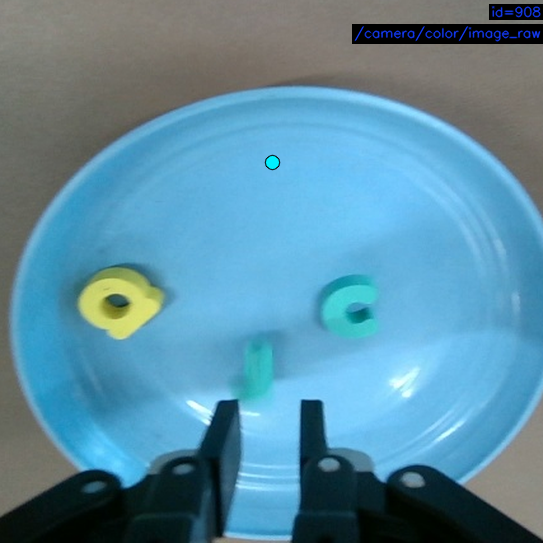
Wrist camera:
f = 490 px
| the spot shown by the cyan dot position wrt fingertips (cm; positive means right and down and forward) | [0, -9, 1] |
